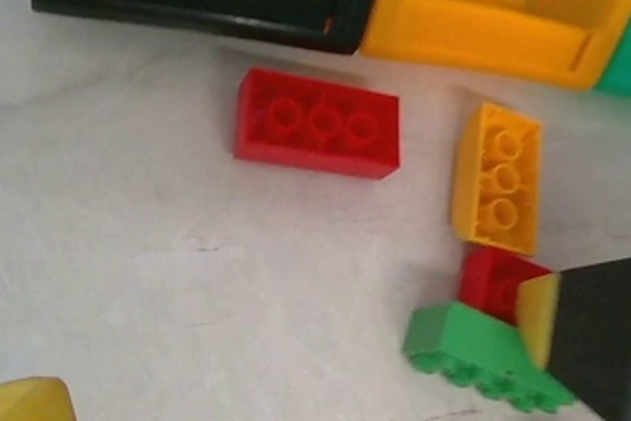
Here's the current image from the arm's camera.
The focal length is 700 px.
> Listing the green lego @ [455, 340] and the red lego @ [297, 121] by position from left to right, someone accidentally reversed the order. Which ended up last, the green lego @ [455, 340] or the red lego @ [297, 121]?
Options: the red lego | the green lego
the red lego
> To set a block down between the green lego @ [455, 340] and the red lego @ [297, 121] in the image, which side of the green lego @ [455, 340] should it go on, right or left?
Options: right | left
left
